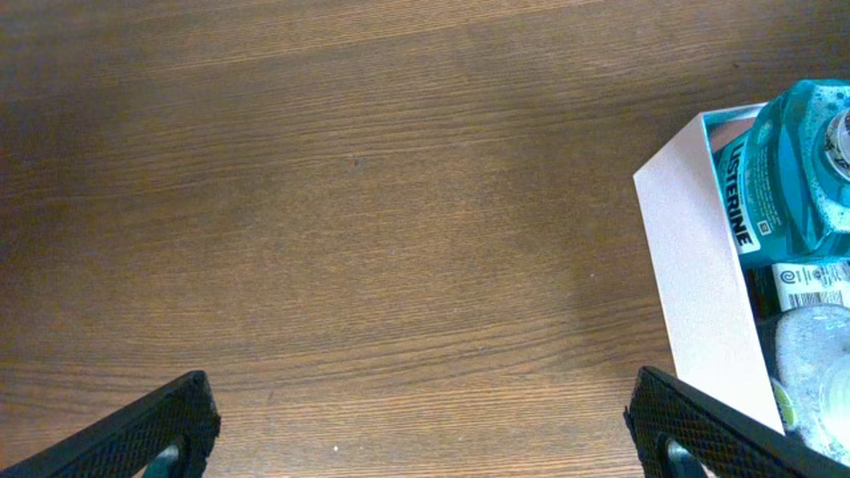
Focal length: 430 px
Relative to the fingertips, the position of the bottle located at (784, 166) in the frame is higher.
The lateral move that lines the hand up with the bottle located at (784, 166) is 15.1 cm to the right.
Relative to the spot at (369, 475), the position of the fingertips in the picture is higher.
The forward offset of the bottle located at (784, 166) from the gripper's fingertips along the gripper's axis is 10.5 cm.
